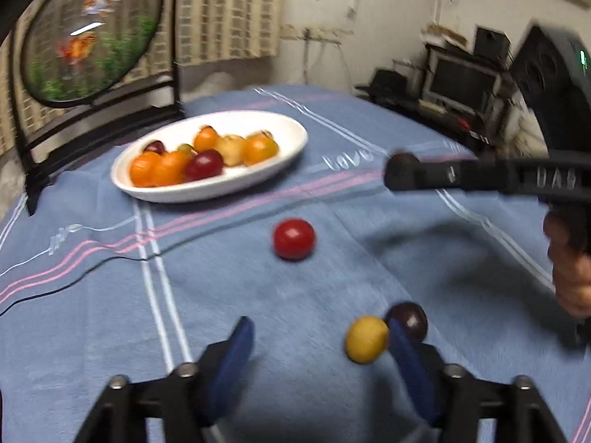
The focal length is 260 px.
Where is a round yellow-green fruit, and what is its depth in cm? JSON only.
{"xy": [367, 334], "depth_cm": 13.3}
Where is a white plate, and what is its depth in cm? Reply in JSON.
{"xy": [291, 137], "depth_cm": 31.2}
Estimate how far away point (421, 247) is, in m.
0.214
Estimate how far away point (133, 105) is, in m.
0.708
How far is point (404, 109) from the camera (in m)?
1.061
